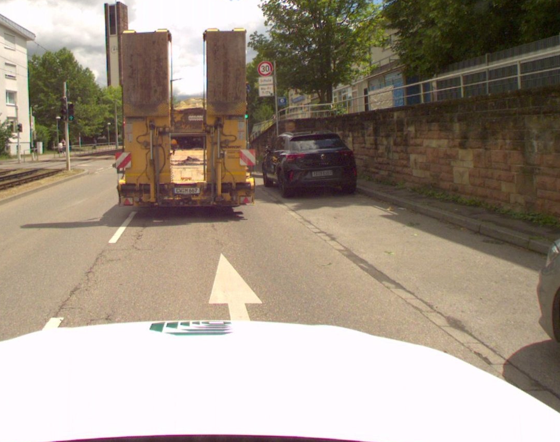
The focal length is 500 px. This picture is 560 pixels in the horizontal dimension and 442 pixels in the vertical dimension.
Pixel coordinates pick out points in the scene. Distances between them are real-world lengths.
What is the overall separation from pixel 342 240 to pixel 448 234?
4.76ft

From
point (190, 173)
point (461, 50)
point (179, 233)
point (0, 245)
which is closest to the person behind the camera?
point (0, 245)

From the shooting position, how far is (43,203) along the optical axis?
10.9 meters

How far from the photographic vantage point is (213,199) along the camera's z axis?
9032mm

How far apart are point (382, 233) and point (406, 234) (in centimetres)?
33

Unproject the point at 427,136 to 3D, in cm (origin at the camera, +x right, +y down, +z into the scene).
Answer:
(288, -173, 1079)

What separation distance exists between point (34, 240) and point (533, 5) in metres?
12.1

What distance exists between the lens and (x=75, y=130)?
193 ft

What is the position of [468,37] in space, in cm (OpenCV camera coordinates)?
(534, -530, 1514)

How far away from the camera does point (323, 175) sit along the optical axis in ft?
39.4

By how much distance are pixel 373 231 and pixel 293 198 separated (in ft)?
13.8

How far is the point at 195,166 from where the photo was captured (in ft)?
34.7

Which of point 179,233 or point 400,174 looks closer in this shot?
point 179,233

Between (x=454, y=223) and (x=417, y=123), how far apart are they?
3.35m

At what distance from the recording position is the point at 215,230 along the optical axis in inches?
326

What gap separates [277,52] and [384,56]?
10477 millimetres

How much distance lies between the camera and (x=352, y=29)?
22.8m

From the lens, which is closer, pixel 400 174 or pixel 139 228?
pixel 139 228

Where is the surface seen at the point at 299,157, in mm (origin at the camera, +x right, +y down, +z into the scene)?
(380, -1489, 11923)

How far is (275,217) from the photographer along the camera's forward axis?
30.9ft

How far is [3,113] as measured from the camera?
42690mm

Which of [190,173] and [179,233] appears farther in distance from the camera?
[190,173]

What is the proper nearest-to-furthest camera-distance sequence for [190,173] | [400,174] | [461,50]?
[190,173] < [400,174] < [461,50]
